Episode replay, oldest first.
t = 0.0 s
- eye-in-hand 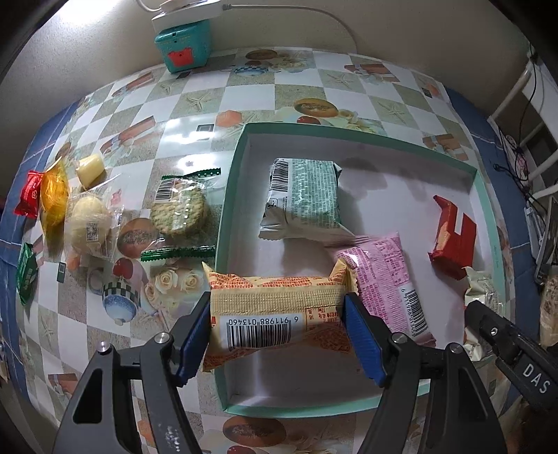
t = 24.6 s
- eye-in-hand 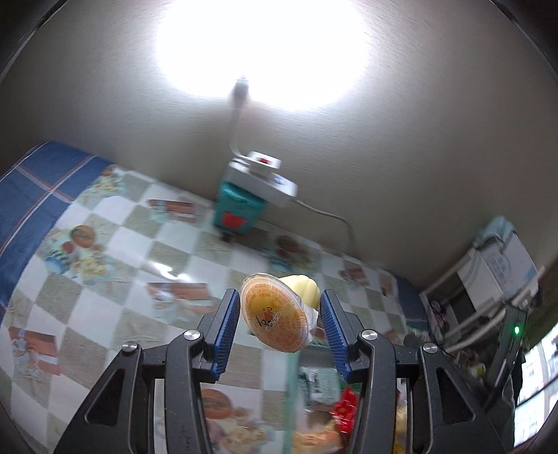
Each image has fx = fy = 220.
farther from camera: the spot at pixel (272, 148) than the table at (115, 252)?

yep

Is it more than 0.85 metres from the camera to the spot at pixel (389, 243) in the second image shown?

nope

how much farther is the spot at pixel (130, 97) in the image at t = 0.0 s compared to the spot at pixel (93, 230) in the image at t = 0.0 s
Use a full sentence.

The offset in depth of the spot at pixel (130, 97) in the image at t = 0.0 s relative to the spot at pixel (93, 230) in the image at t = 0.0 s is 0.099 metres.

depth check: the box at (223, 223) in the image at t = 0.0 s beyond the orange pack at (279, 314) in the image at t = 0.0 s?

yep

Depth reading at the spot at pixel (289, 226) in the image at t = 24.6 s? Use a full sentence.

Seen from the camera, the spot at pixel (289, 226) in the image at t = 24.6 s lies at a depth of 0.476 metres.

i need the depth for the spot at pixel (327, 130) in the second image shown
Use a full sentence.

Measured from the camera, the spot at pixel (327, 130) in the second image shown is 0.332 metres away.

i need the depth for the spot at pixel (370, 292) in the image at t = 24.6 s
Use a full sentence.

In camera coordinates, the spot at pixel (370, 292) in the image at t = 24.6 s has a depth of 0.487 metres.

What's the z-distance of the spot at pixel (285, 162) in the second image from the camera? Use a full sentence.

The estimated depth of the spot at pixel (285, 162) in the second image from the camera is 0.375 metres.

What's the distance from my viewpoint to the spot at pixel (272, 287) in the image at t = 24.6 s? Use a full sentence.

Measured from the camera, the spot at pixel (272, 287) in the image at t = 24.6 s is 0.104 metres away.

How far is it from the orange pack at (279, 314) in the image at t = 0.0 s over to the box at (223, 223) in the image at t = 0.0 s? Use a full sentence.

The actual distance between the orange pack at (279, 314) in the image at t = 0.0 s and the box at (223, 223) in the image at t = 0.0 s is close to 0.076 metres.

